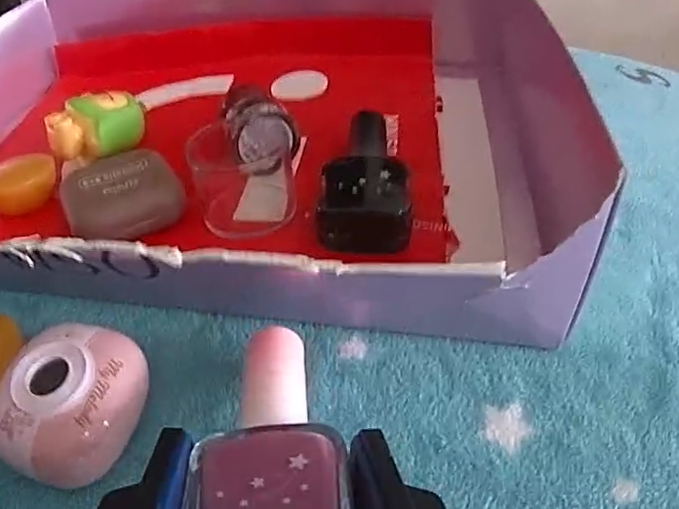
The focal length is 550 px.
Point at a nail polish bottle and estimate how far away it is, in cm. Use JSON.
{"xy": [364, 205], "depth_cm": 18.1}
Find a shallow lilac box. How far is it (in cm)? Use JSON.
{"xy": [532, 168], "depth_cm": 21.4}
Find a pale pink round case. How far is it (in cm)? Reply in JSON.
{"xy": [62, 413], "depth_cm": 13.5}
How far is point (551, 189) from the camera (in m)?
0.183
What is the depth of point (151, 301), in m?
0.183
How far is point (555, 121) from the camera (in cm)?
17.4
